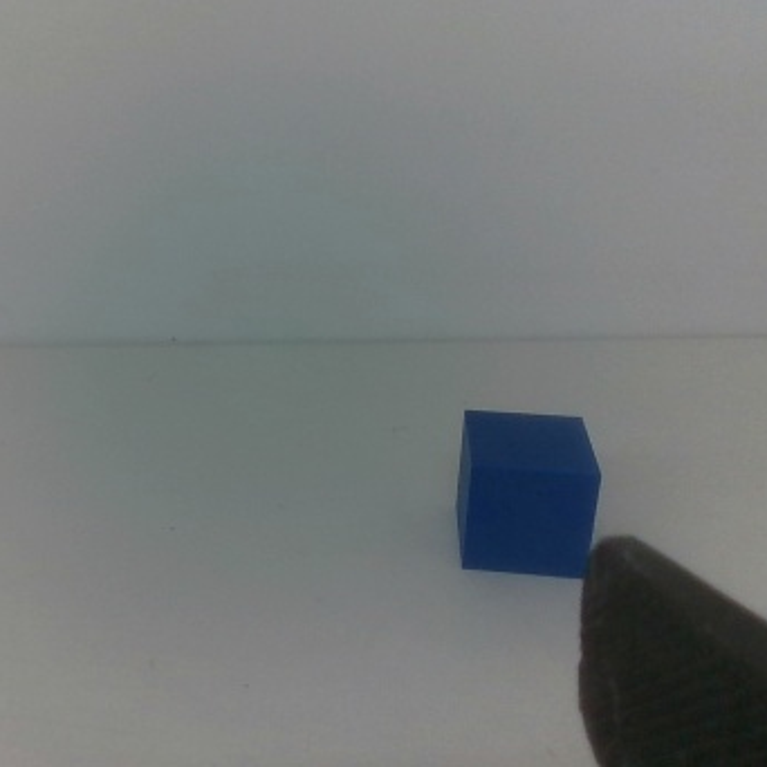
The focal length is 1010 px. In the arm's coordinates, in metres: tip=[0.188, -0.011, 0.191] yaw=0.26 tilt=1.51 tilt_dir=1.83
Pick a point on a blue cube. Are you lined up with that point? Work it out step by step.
Blue cube: pixel (528, 492)
Where the gripper would land if lowered straight down: below the image
Offset right in the image ≈ 0.111 m
Offset up in the image ≈ 0.256 m
Image right, in the arm's axes = (cos(yaw), sin(yaw)) = (cos(0.26), sin(0.26)) = (0.966, 0.257)
Image up, in the arm's axes = (-sin(yaw), cos(yaw)) = (-0.257, 0.966)
Move = offset right × image right + offset up × image up = 0.111 × (0.966, 0.257) + 0.256 × (-0.257, 0.966) = (0.041, 0.276) m
Target = tip + move = (0.188, -0.011) + (0.041, 0.276) = (0.229, 0.265) m
Length of the move = √(0.041² + 0.276²) = 0.279 m
Lined up (within 0.02 m)? 0.279 ≥ 0.02, so no
